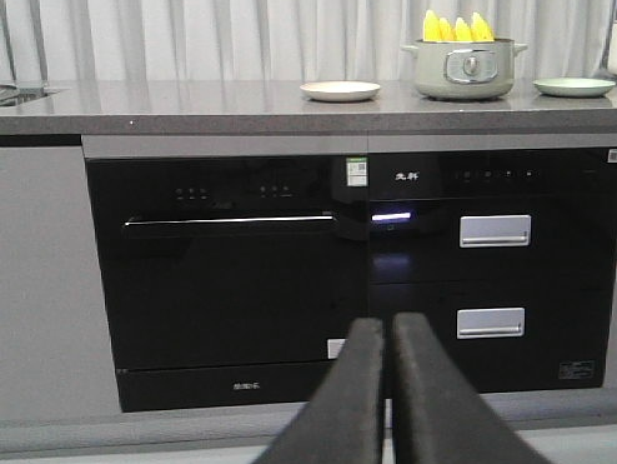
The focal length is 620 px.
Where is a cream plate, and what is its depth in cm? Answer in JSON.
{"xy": [329, 90], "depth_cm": 155.1}
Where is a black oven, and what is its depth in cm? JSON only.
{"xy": [234, 260], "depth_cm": 136.5}
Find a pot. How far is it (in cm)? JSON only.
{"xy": [454, 69], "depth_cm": 138.2}
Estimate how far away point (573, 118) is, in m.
1.332
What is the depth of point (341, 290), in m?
1.418
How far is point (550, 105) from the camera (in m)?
1.375
